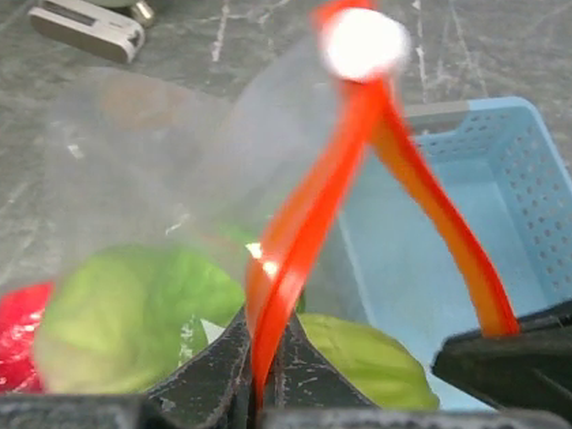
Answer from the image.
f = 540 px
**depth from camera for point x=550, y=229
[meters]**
Roughly 0.464 meters.

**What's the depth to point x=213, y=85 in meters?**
About 0.544 meters.

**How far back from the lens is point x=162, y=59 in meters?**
Estimated at 0.550 meters.

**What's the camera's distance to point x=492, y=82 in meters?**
I'd say 0.602 meters.

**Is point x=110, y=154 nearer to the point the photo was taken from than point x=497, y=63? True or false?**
True

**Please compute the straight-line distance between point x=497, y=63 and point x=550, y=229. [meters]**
Around 0.241 meters, point to point.

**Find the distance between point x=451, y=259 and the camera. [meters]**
0.489 meters from the camera.

